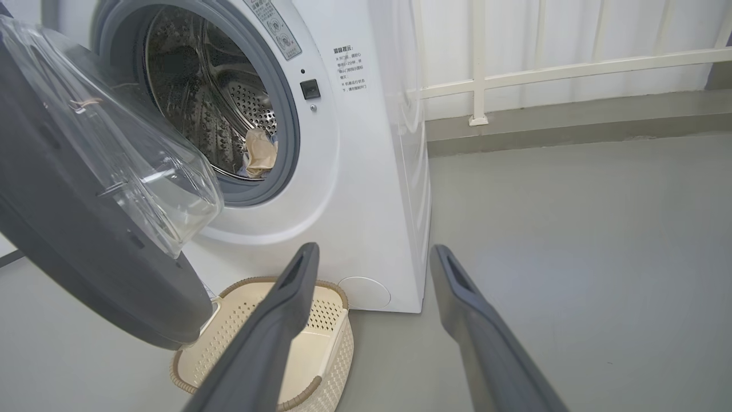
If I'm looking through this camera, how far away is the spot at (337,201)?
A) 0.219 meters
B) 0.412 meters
B
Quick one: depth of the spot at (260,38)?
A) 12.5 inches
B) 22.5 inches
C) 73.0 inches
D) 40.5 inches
A
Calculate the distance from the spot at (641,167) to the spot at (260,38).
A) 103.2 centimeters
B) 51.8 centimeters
A
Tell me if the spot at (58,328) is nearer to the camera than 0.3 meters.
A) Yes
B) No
B
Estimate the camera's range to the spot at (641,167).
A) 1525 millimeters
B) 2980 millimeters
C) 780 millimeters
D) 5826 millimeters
C
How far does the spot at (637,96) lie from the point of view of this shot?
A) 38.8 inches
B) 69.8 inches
A
